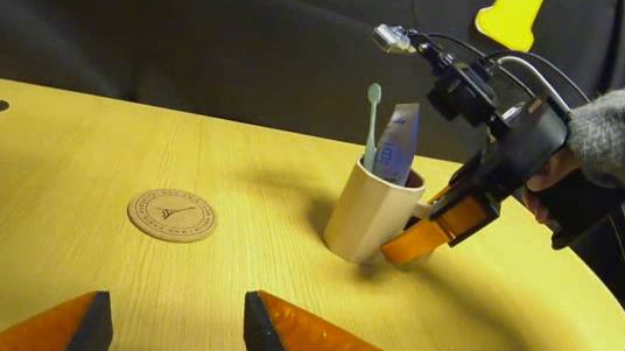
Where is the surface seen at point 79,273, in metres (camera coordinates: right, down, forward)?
(-0.167, 0.091, 0.234)

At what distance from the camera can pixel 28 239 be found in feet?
0.768

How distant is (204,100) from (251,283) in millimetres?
419

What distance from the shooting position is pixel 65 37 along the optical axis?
468 mm

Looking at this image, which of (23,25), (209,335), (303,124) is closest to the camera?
(209,335)

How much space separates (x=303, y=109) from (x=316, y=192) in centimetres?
21.9

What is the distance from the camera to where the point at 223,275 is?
0.299 metres

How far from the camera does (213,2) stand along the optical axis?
48.0 cm

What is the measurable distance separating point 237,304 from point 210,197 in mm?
169

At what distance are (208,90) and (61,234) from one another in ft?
1.342

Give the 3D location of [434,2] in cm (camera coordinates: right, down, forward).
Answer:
(23.7, -31.8, 56.7)

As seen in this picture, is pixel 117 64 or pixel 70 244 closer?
pixel 70 244

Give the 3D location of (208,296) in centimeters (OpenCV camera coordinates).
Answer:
(-7.4, 10.9, 27.1)

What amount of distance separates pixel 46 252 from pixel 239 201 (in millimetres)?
228

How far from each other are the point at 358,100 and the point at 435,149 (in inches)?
10.02

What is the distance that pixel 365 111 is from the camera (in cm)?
68.7

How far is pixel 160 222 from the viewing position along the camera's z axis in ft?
1.073

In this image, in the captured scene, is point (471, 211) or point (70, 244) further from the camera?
point (471, 211)

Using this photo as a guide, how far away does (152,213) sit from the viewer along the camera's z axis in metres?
0.332

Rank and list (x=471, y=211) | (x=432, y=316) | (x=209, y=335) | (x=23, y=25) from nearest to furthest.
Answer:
(x=209, y=335) → (x=471, y=211) → (x=432, y=316) → (x=23, y=25)

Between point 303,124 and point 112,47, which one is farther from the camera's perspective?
point 303,124

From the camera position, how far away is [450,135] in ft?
2.588

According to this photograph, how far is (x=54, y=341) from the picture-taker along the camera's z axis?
9.0cm
